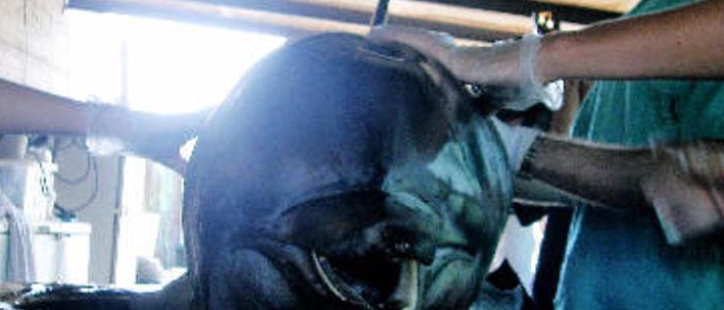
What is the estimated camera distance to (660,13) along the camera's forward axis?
111 centimetres

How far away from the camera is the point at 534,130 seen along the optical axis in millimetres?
1336

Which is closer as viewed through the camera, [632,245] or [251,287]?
[251,287]

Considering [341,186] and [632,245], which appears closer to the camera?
[341,186]

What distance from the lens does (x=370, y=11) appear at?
6.44m

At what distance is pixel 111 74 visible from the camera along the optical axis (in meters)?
9.53

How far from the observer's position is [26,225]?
177 inches

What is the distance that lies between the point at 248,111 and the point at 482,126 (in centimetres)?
35

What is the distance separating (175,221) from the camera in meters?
13.0

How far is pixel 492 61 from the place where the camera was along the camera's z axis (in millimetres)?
1251

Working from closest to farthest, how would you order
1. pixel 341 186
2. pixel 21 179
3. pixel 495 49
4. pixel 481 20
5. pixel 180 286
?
pixel 341 186 < pixel 495 49 < pixel 180 286 < pixel 21 179 < pixel 481 20

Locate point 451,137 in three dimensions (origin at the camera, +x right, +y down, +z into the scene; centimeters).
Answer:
(13, -2, 114)

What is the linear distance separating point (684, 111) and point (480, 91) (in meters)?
0.49

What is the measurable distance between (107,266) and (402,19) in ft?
10.2

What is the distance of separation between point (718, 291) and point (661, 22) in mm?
610

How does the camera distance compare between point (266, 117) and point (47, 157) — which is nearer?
point (266, 117)

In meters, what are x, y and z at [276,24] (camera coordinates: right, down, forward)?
(-0.75, -1.15, 7.24)

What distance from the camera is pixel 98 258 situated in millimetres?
6655

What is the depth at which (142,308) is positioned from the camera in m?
1.60

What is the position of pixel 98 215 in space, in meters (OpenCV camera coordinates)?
(-2.09, 0.48, 6.60)

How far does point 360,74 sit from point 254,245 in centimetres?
27

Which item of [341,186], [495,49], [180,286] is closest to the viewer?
[341,186]

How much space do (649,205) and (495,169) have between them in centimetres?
32
